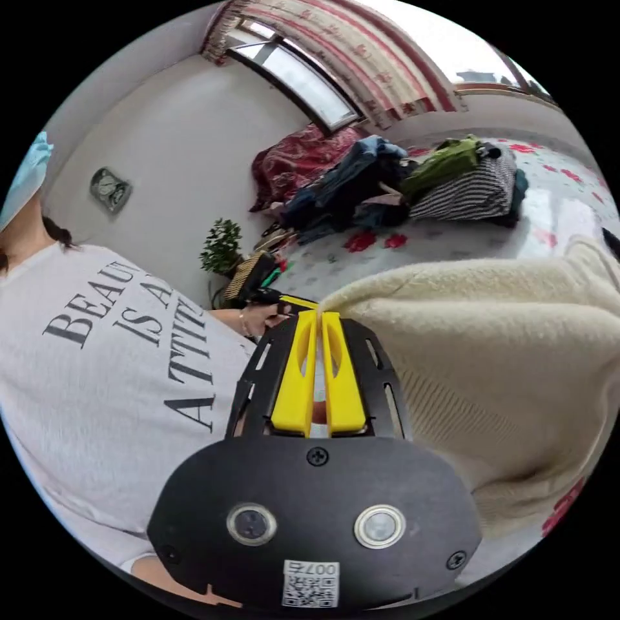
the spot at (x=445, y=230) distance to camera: 43.7 centimetres
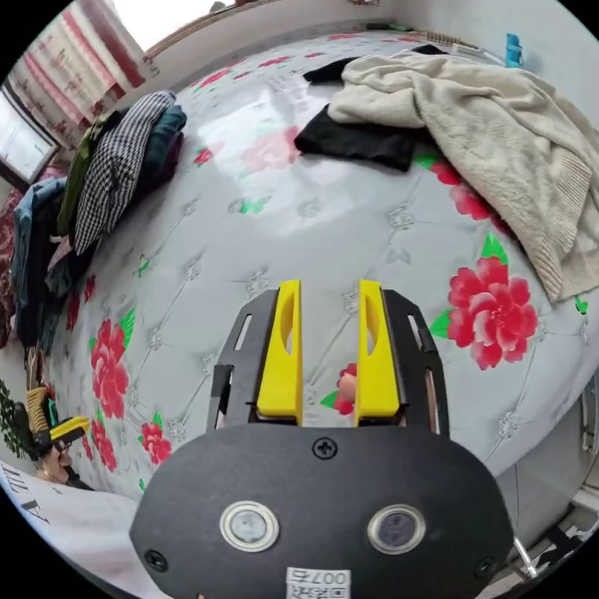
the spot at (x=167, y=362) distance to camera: 26.6 centimetres
